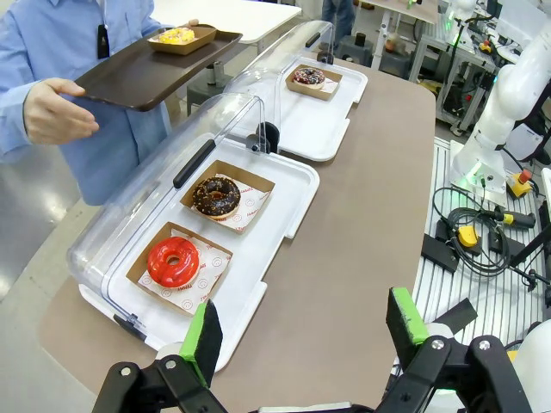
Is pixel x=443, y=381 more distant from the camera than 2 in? yes
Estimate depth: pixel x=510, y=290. 26.3 in
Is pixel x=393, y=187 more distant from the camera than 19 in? yes
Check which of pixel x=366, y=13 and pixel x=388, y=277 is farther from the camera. pixel x=366, y=13
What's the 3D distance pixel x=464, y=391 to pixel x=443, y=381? 0.4 in
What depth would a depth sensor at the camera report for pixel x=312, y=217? 24.0 in
